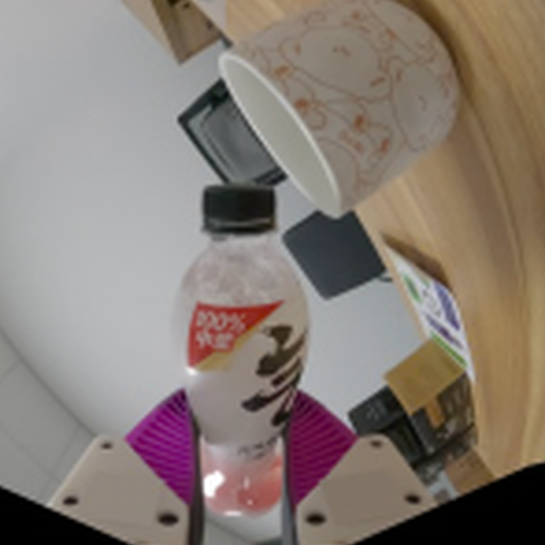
### Tell me the distance from the camera to the spot at pixel (98, 64). In meters, please.
approx. 1.2 m

### camera to the spot at pixel (354, 398) distance pls
In meters, please.
approx. 1.9 m

### How far from the camera would you say the spot at pixel (113, 235) is (meters)?
approx. 1.5 m

### Compared with the spot at pixel (16, 398), is the spot at pixel (172, 27) farther from the camera?
no

### Is the spot at pixel (94, 383) or the spot at pixel (27, 461) the nearer one?
the spot at pixel (27, 461)

### dist the spot at pixel (16, 398) to the spot at pixel (94, 383) (meters)?
approx. 0.6 m

